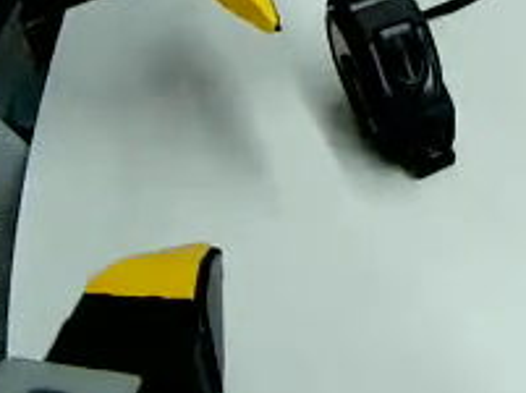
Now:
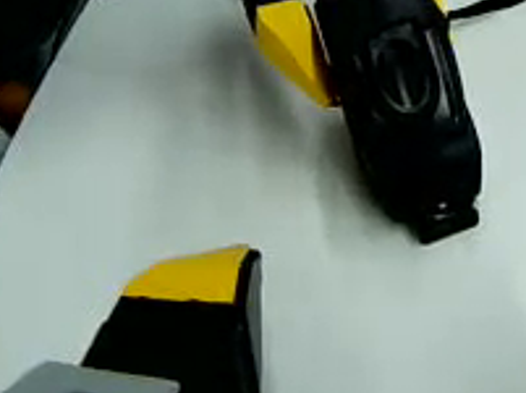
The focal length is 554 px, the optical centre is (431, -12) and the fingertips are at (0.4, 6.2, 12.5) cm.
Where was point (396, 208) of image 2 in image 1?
[394, 153]
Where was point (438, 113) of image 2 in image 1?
[427, 85]
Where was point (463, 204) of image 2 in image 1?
[443, 147]
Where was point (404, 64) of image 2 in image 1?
[409, 47]
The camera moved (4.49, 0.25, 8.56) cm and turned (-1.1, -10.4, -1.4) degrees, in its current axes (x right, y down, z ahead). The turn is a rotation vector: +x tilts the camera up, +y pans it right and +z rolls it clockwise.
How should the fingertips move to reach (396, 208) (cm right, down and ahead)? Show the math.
Match in image 1: (394, 153)
Lens distortion: large, but it mostly cancels out here
With the camera's turn undone = (394, 153) rotated by (1.1, 10.4, 1.4) degrees = (491, 142)
Disparity in x = 491 - 396 = 95 px
Pixels from centre = 491 - 431 = 60 px
Depth = (focal length · move right - pixels from centre · move ahead) / disparity = (554 · 4.49 - 60 · 8.56) / 95 = (2487.46 - 513.6) / 95 = 1973.86 / 95 = 20.8 cm
Right of the camera ≈ -1.4 cm
Down from the camera ≈ 8.7 cm
From the fingertips = (right, down, depth) - fingertips = (-1.4, 8.7, 20.8) - (0.4, 6.2, 12.5) = (-1.8, 2.5, 8.3) cm
Between the fingers? no
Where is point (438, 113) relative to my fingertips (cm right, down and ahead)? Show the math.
Match in image 1: (427, 85)
Lens distortion: small
With the camera's turn undone = (427, 85) rotated by (1.1, 10.4, 1.4) degrees = (526, 77)
Disparity in x = 526 - 438 = 88 px
Pixels from centre = 526 - 431 = 95 px
Depth = (focal length · move right - pixels from centre · move ahead) / disparity = (554 · 4.49 - 95 · 8.56) / 88 = (2487.46 - 813.2) / 88 = 1674.26 / 88 = 19.0 cm
Right of the camera = (x - centre x) · depth / focal length = (438 - 431) · 19.0 / 554 = 0.2 cm
Down from the camera = (y - centre y) · depth / focal length = (113 - (-12)) · 19.0 / 554 = 4.3 cm
From the fingertips = (right, down, depth) - fingertips = (0.2, 4.3, 19.0) - (0.4, 6.2, 12.5) = (-0.2, -1.9, 6.5) cm
Between the fingers? no
